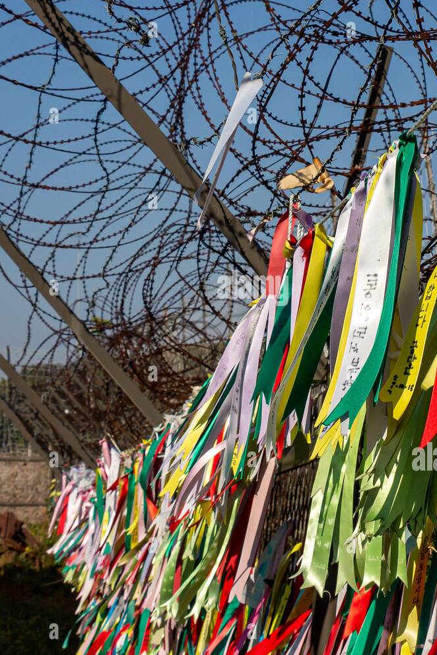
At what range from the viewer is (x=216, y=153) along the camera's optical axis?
1.80 metres

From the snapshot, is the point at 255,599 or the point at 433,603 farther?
the point at 255,599

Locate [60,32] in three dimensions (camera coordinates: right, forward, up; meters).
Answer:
(-0.44, 2.63, 0.82)

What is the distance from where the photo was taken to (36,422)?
10.2m

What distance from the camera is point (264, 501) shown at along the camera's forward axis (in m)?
2.27

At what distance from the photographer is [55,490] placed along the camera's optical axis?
38.2 ft

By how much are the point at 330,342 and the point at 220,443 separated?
558mm

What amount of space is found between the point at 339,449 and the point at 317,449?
0.30 feet

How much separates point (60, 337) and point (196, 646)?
3.40 m

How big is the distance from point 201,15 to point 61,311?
7.60 feet

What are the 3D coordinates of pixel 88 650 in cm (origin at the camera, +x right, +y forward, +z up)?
(-67, 494, -168)

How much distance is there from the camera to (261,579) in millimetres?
2398

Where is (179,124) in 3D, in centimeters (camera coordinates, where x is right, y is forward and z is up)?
(-11, 263, 57)

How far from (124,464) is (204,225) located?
269 cm

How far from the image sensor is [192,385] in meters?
4.67

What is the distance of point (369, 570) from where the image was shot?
1476 millimetres

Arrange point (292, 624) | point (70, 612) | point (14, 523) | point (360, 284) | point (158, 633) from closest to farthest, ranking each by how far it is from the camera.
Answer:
point (360, 284) < point (292, 624) < point (158, 633) < point (70, 612) < point (14, 523)

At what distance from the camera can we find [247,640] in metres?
2.40

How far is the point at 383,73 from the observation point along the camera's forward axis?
2389 millimetres

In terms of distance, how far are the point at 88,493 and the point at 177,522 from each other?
5.51 m

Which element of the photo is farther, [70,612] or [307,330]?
[70,612]

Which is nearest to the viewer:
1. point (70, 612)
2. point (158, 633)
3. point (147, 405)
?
point (158, 633)
